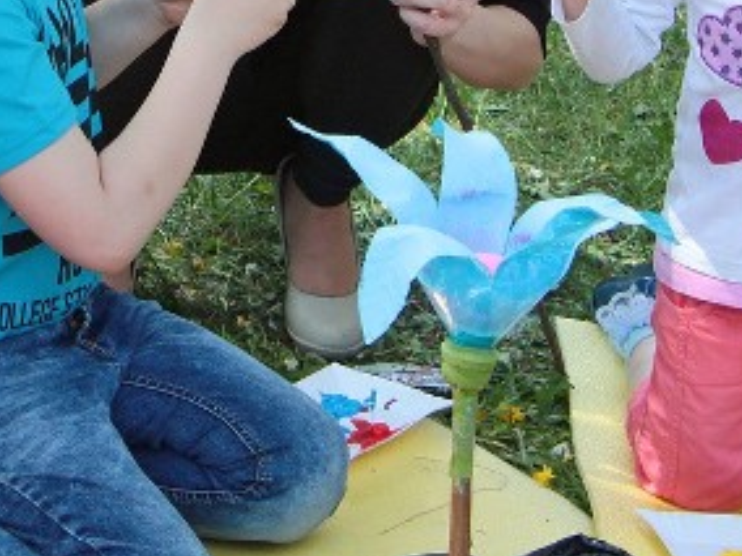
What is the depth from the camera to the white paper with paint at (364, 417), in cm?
293.7
